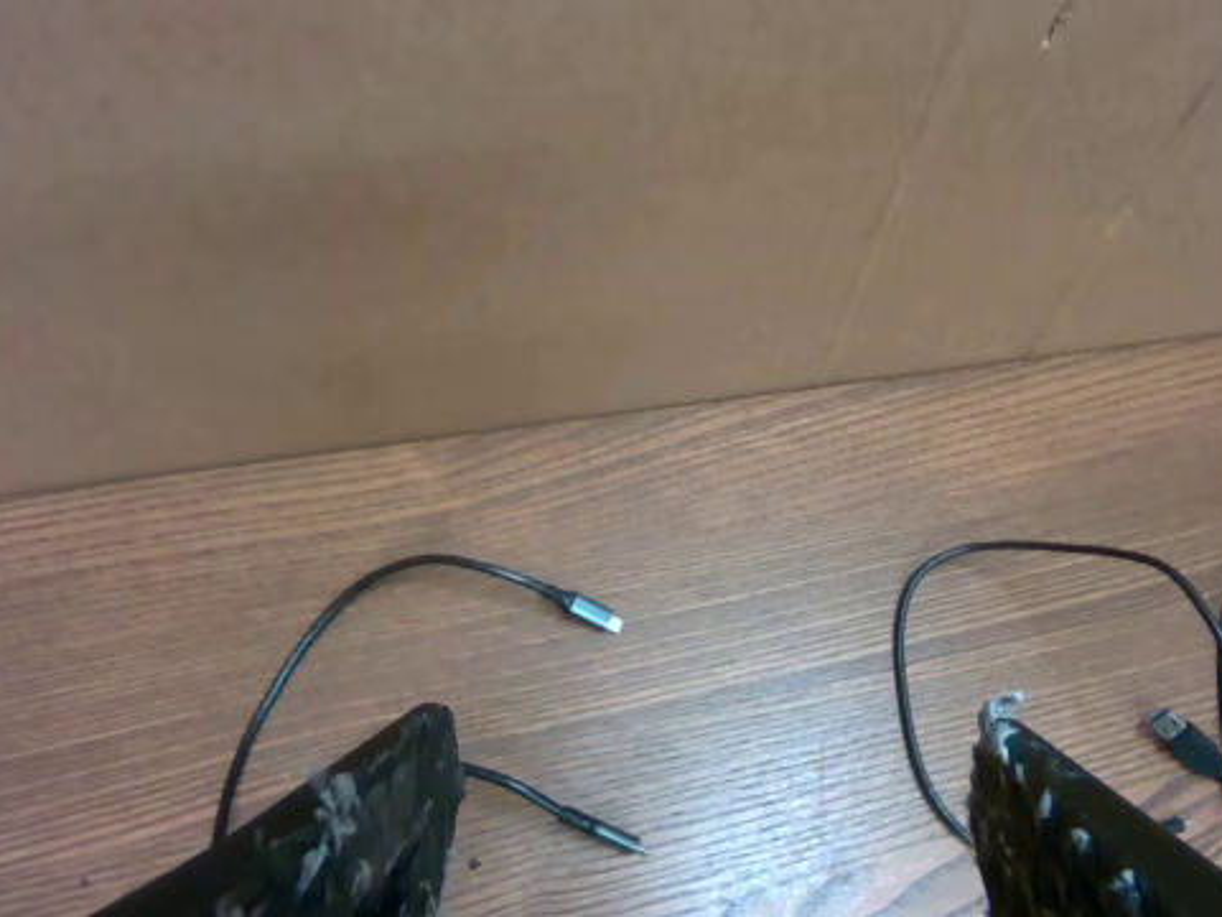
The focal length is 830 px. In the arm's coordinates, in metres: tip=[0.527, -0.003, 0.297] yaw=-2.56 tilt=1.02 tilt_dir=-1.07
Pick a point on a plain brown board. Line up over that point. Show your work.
Plain brown board: pixel (673, 177)
Where the gripper would land: (628, 914)
Gap right in the picture ≈ -0.006 m (measured parallel to the ground, though from here the point appears right of the landing spot)
Gap up in the picture ≈ 0.258 m
Picture right, in the arm's axes = (cos(yaw), sin(yaw)) = (cos(-2.56), sin(-2.56)) = (-0.836, -0.549)
Picture up, in the arm's axes = (-sin(yaw), cos(yaw)) = (0.549, -0.836)
Move = gap right × picture right + gap up × picture up = -0.006 × (-0.836, -0.549) + 0.258 × (0.549, -0.836) = (0.147, -0.212) m
New position = tip + move = (0.527, -0.003) + (0.147, -0.212) = (0.674, -0.215) m
Length of the move = √(0.147² + (-0.212)²) = 0.258 m
Lined up before the move (within 0.02 m)? 0.258 ≥ 0.02, so no
